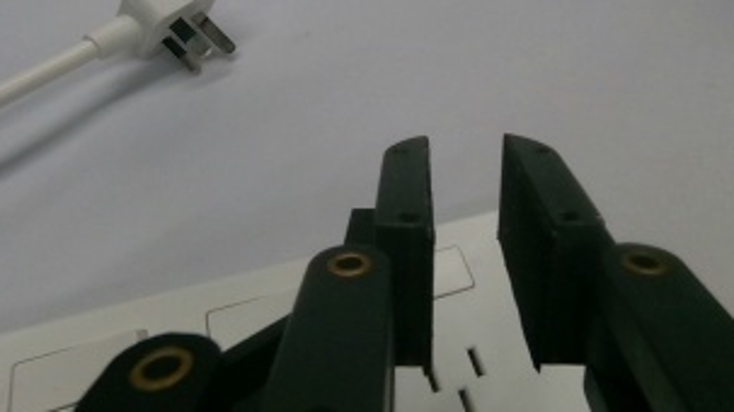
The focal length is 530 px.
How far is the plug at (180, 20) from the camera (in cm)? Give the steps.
True size ≈ 3.5 cm
Endpoints: (133, 44), (211, 5)
Size in the image = √((211 - 133)² + (44 - 5)²) = 87 px
Depth = focal length · true size / size in the image = 530 · 3.5 / 87 = 21.3 cm
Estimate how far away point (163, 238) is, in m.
0.175
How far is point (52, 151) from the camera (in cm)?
18.9
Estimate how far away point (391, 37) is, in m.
0.249
